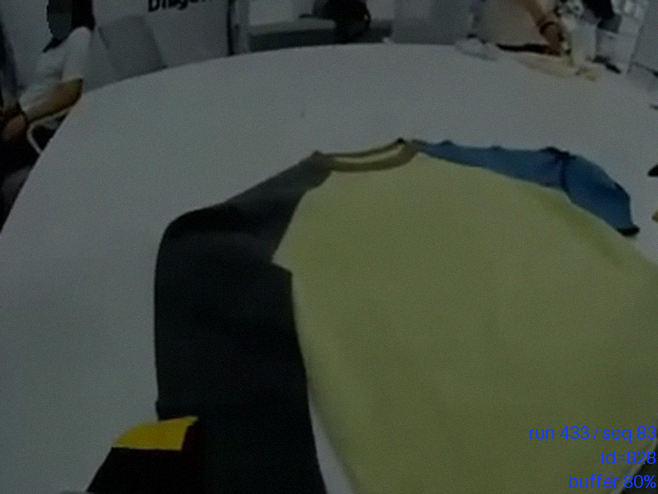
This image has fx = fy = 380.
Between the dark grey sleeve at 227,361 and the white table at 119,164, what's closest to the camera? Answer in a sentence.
For the dark grey sleeve at 227,361 versus the white table at 119,164, closer to the camera is the dark grey sleeve.
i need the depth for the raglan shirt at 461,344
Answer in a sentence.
The raglan shirt at 461,344 has a depth from the camera of 24 cm.
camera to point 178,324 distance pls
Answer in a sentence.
The distance from the camera to point 178,324 comes out to 26 cm.
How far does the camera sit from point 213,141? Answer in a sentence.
Point 213,141 is at a depth of 51 cm.
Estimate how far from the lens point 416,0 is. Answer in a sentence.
The distance between the lens and point 416,0 is 206 cm.
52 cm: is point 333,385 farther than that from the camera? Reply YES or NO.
NO.
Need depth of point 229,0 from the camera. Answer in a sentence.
Point 229,0 has a depth from the camera of 216 cm.
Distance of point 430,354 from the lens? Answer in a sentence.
From the viewpoint of this photo, point 430,354 is 24 cm away.
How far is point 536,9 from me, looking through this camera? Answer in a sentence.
The estimated depth of point 536,9 from the camera is 111 cm.
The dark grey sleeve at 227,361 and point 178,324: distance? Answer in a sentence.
The 3D distance between the dark grey sleeve at 227,361 and point 178,324 comes to 5 cm.
